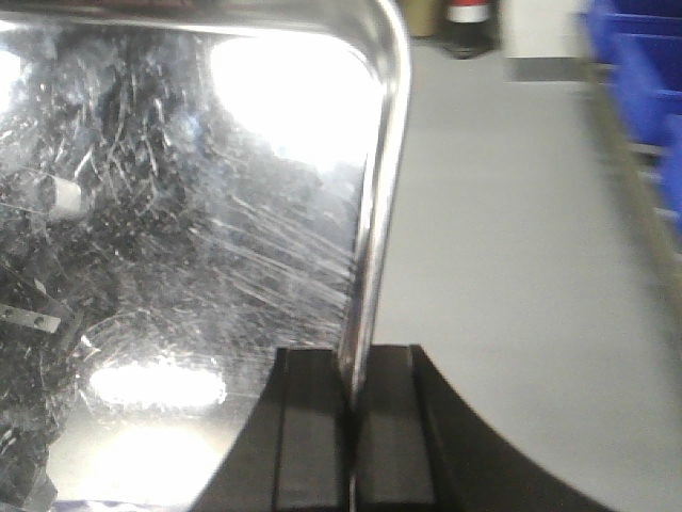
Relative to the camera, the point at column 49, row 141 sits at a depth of 162 mm.
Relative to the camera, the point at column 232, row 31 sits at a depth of 170 mm.
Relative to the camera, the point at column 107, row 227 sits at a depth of 161 mm.
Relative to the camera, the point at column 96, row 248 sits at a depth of 165 mm.
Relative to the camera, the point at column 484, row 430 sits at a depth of 81 mm.
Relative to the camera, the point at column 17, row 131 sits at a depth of 169 mm.
